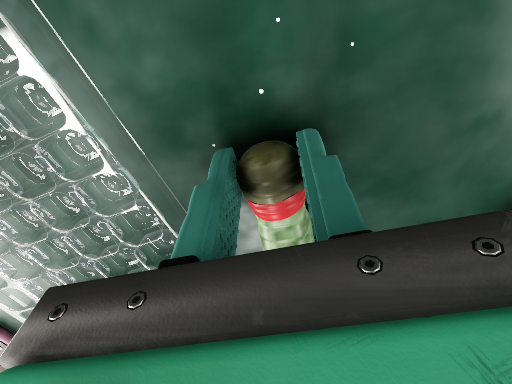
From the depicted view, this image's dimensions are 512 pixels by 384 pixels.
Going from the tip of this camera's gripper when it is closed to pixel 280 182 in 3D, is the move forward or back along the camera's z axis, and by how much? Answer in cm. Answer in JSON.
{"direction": "back", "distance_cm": 1.8}

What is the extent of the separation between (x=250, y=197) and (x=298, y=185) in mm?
23

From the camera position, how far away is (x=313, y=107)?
144mm

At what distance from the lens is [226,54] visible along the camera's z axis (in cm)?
13.1

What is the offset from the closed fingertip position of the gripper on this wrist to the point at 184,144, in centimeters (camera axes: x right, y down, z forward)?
(-4.4, -0.7, 0.6)

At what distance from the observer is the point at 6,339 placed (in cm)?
27.1

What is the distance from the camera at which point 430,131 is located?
14.9cm

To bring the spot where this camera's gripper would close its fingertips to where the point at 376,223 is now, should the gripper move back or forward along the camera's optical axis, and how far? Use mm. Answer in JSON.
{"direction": "forward", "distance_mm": 35}

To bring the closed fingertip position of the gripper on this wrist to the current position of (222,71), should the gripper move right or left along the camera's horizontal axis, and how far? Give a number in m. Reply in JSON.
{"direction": "left", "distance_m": 0.021}

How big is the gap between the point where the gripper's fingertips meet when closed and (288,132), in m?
0.016

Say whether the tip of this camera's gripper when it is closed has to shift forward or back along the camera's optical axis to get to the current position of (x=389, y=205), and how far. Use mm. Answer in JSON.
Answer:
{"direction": "forward", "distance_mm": 26}

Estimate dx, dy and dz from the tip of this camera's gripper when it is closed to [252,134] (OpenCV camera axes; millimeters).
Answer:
(-8, -11, 2)

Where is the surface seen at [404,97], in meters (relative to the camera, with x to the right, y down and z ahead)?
(0.070, -0.044, 0.140)

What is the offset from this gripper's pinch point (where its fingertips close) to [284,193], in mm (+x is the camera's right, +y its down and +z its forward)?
(7, 19, -15)

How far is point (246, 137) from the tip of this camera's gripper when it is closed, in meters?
0.015

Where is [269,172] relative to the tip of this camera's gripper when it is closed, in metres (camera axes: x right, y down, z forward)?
(0.000, 0.010, -0.020)

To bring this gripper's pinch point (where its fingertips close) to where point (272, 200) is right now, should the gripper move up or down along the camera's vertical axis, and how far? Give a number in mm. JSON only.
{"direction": "down", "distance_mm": 22}

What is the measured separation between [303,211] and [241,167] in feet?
0.132

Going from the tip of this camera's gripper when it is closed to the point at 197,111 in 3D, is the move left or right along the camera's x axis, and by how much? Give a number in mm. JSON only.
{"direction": "left", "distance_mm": 35}

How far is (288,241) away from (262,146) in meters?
0.052
